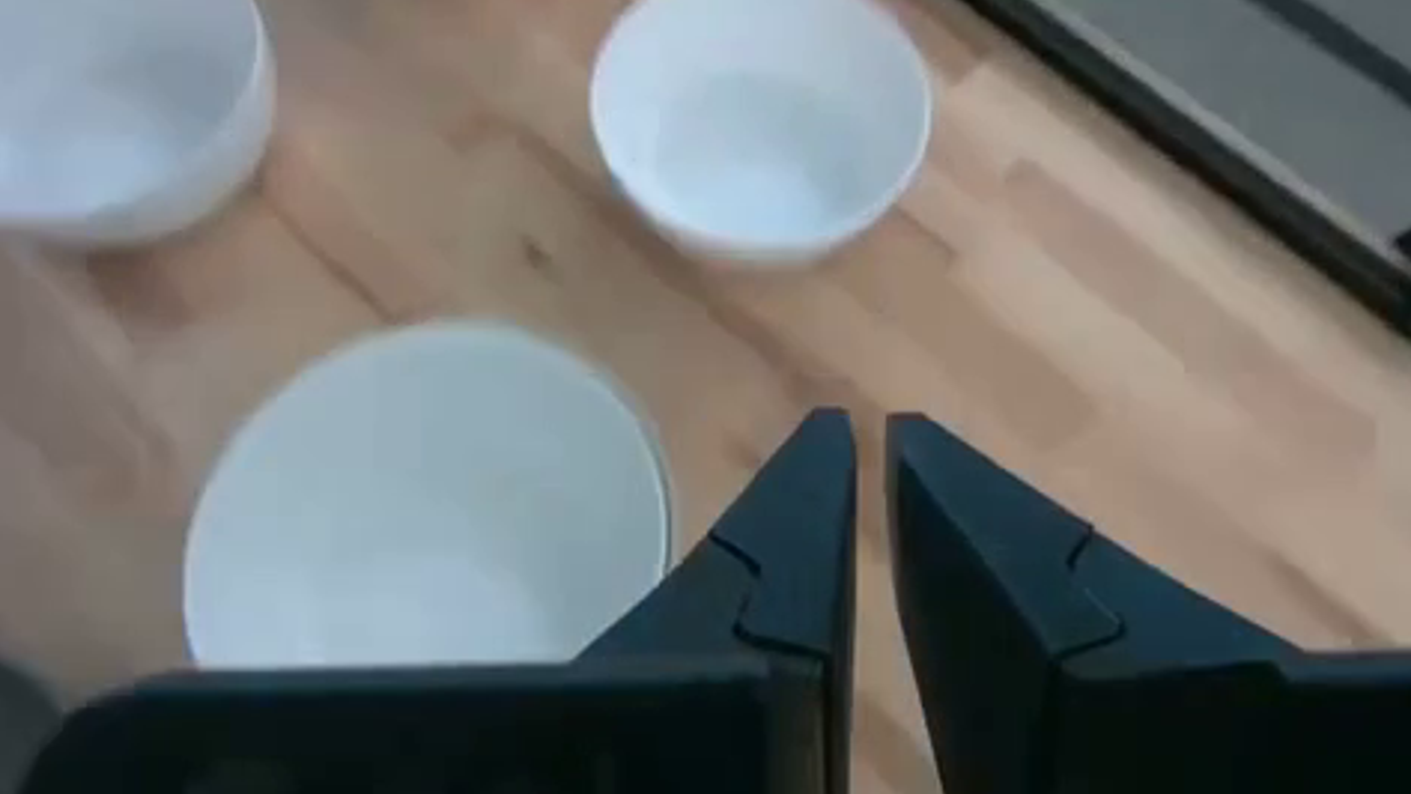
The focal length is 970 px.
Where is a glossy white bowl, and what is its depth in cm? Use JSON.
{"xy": [434, 511], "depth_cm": 41.0}
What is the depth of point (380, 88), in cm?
50.9
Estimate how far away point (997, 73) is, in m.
0.548
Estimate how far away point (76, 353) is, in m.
0.435
